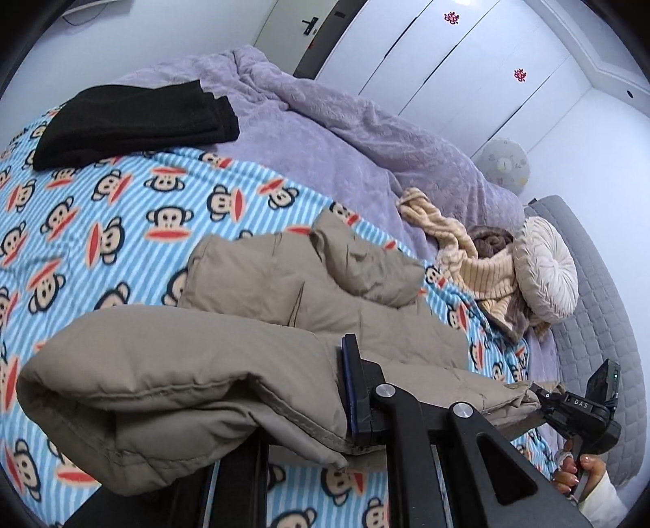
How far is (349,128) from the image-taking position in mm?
783

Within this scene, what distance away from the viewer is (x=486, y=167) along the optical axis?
1.63 m

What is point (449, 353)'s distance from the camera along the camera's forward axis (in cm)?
43.0

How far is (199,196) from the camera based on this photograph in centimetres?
37.4

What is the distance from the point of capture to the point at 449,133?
1.69 meters

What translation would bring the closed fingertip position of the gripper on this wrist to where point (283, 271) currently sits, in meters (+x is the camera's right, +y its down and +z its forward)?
(-0.060, -0.044, 0.212)

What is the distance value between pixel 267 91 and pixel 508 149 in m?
1.84

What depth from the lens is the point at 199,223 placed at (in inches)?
13.80

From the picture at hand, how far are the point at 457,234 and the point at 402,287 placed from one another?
0.35 metres

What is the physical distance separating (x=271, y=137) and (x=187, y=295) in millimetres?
490

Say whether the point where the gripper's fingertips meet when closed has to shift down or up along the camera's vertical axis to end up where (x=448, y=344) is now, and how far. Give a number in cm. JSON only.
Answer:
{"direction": "down", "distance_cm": 9.6}

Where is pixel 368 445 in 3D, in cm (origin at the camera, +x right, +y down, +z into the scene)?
(1.3, 5.1, 6.3)

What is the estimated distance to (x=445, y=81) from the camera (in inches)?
54.02

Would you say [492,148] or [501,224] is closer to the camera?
[501,224]

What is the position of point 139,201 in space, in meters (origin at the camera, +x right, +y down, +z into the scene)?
(-0.299, -0.122, 0.304)

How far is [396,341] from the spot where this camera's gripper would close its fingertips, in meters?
0.28

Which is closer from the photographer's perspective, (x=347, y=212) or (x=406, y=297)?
(x=406, y=297)

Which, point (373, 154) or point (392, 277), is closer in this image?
point (392, 277)

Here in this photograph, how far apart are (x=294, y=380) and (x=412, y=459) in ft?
0.13

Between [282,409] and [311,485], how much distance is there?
28.9cm

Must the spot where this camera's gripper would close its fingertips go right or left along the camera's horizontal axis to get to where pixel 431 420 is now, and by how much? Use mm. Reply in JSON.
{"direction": "right", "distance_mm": 34}

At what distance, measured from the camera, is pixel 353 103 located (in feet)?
2.45

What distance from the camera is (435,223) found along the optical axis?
2.227 feet

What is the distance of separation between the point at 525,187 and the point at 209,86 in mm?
2202

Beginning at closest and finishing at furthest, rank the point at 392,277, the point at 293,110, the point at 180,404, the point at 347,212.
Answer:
1. the point at 180,404
2. the point at 392,277
3. the point at 347,212
4. the point at 293,110

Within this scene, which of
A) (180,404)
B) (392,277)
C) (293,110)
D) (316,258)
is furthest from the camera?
(293,110)

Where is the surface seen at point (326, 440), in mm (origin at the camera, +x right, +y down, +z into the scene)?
(0, 48, 63)
